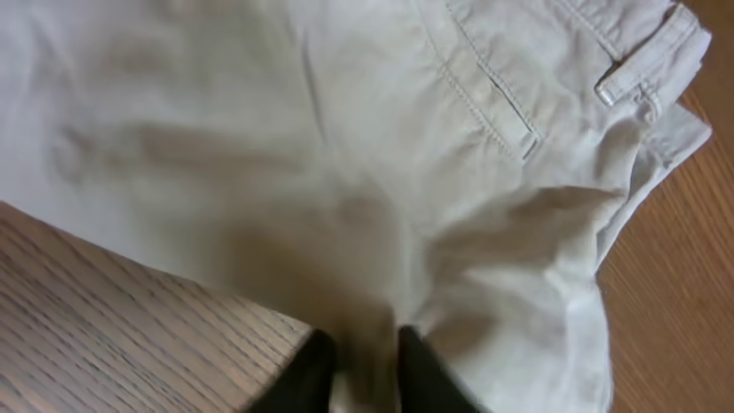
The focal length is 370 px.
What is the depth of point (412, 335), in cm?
8.3
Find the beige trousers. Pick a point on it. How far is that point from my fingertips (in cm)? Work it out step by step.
Where the fingertips would meet: at (365, 339), depth ≈ 9.5 cm
Beige trousers: at (343, 137), depth ≈ 18.0 cm
Forward = object depth - fingertip depth = 18.0 - 9.5 = 8.5 cm
Right of the fingertips ≈ -1.1 cm
Down from the fingertips ≈ -6.8 cm
Total distance = √(forward² + right² + down²) = √(8.5² + (-1.1)² + (-6.8)²) = 10.9 cm
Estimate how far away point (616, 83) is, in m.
0.20
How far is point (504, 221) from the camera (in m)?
0.21
